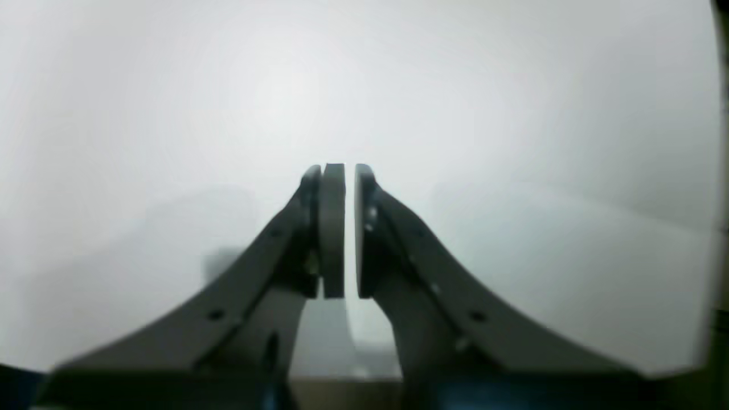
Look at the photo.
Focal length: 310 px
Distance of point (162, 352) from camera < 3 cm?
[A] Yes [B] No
[B] No

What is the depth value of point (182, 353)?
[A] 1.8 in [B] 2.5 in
[A] 1.8 in

